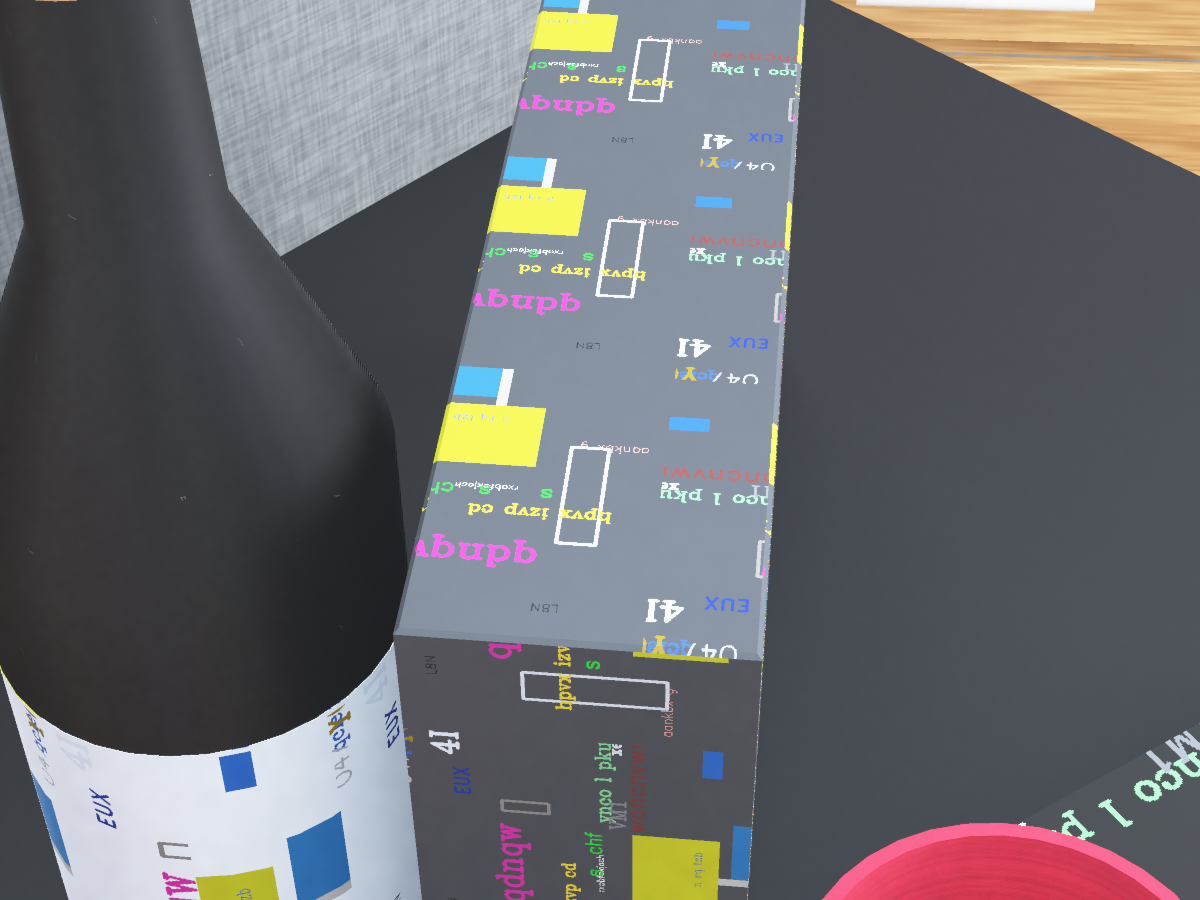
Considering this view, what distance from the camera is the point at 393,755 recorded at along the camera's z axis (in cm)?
40.5

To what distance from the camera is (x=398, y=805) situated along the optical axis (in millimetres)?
414

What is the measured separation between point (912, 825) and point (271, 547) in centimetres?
24.8

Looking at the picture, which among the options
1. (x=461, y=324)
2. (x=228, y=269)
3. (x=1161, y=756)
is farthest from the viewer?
(x=461, y=324)

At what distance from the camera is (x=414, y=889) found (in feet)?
1.431

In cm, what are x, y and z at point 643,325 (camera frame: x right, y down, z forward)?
(0.8, -2.2, 37.7)

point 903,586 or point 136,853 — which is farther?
point 903,586

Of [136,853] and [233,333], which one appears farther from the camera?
[136,853]

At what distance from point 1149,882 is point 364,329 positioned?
35.1 centimetres

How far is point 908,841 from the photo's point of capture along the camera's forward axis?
1.382ft

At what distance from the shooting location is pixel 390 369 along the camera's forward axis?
2.215 ft

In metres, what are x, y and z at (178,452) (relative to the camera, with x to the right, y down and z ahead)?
(-0.066, 0.000, 0.338)

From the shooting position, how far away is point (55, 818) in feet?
1.324

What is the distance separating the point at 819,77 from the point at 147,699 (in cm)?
49.3

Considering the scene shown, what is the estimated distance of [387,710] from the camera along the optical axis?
39.6cm

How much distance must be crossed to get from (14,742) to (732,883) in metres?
0.272

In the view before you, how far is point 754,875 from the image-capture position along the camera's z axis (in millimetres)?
534

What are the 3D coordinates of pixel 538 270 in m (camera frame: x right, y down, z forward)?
(-0.011, -0.032, 0.388)

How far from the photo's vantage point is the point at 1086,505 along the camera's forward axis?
628mm

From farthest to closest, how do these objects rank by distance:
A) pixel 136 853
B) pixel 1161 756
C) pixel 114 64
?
pixel 1161 756 > pixel 136 853 > pixel 114 64

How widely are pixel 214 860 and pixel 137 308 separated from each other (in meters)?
0.114

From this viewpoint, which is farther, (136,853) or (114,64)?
(136,853)

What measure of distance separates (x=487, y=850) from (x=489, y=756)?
0.081ft
